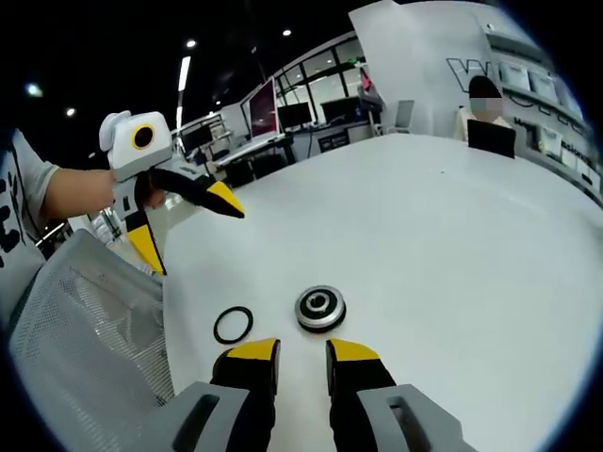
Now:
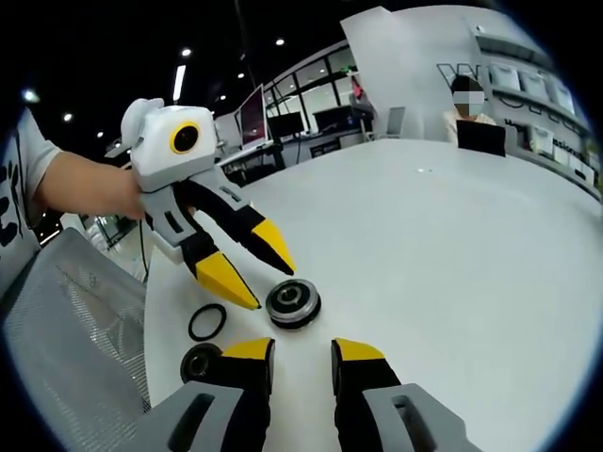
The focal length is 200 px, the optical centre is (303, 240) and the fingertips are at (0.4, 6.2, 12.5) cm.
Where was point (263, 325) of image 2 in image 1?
[293, 329]
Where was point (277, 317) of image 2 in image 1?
[305, 323]
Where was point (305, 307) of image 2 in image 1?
[333, 314]
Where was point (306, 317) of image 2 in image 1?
[333, 323]
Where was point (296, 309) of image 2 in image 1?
[324, 315]
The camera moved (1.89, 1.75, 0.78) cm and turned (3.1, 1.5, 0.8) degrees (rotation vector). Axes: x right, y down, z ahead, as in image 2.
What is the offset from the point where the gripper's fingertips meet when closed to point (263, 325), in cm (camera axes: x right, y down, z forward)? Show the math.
In image 1: (293, 329)
Lens distortion: too large to triangulate
Estimated depth ≈ 15.3 cm
Right of the camera ≈ -3.3 cm
Down from the camera ≈ 7.0 cm
From the fingertips = (right, down, depth) − fingertips = (-3.3, 7.0, 15.3) − (0.4, 6.2, 12.5) = (-3.7, 0.8, 2.8) cm
Is that point where the fingertips would close? no
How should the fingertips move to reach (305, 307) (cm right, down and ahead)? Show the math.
In image 1: (333, 314)
Lens distortion: too large to triangulate
Estimated depth ≈ 13.7 cm
Right of the camera ≈ 0.2 cm
Down from the camera ≈ 4.8 cm
From the fingertips = (right, down, depth) − fingertips = (0.2, 4.8, 13.7) − (0.4, 6.2, 12.5) = (-0.2, -1.4, 1.2) cm
Is that point where the fingertips would close? maybe
